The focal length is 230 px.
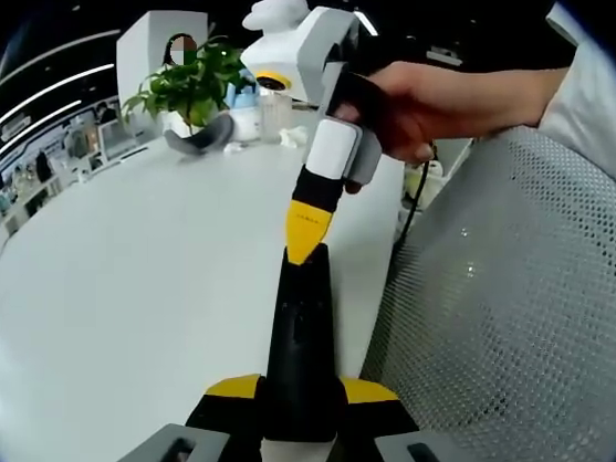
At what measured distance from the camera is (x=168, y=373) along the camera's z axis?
110 millimetres

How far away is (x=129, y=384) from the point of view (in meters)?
0.096

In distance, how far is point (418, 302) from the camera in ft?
0.504

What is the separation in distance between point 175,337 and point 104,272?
0.145 metres

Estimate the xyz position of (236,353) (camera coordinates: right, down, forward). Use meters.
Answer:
(-0.046, 0.076, 0.128)

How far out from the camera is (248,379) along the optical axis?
3.35 inches

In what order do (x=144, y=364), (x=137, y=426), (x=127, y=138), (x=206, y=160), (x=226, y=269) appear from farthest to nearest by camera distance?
(x=127, y=138) → (x=206, y=160) → (x=226, y=269) → (x=144, y=364) → (x=137, y=426)

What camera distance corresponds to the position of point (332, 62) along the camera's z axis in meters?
0.107

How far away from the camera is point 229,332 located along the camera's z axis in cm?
14.1

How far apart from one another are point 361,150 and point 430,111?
0.058 meters

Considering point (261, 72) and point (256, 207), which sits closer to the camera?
point (261, 72)

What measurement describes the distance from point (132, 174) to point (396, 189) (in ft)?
2.002

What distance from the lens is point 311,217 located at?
0.445ft

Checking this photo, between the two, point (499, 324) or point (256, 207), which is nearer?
point (499, 324)

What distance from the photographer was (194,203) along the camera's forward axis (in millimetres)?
296

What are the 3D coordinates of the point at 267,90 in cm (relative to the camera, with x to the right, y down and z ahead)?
(-8.9, -32.2, 45.5)

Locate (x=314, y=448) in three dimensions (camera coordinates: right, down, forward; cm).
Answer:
(0.4, 10.9, 8.0)

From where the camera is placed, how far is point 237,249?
0.213 metres

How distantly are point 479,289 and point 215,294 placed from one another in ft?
0.605

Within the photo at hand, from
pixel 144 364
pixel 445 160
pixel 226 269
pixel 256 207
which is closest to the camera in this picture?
pixel 144 364

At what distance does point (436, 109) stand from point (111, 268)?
1.073ft

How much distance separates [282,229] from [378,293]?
0.118m

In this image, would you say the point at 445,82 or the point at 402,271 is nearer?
the point at 445,82
